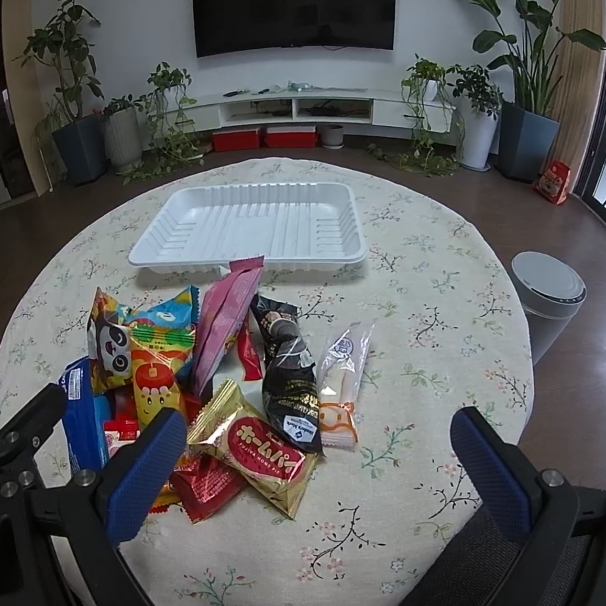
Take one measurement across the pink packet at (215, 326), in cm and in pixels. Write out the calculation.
True size ≈ 10.6 cm
Edges: (192, 383), (244, 259)
Apparent size = √((244 − 192)² + (383 − 259)²) = 134 px
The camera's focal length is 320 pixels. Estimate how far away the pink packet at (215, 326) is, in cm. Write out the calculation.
Distance from the camera = focal length × true size / apparent size = 320 × 10.6 / 134 = 25.3 cm
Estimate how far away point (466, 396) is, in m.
0.249
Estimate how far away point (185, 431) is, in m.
0.102
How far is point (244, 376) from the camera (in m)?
0.236
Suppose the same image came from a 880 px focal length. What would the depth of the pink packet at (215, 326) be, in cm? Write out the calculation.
Distance from the camera = focal length × true size / apparent size = 880 × 10.6 / 134 = 69.6 cm
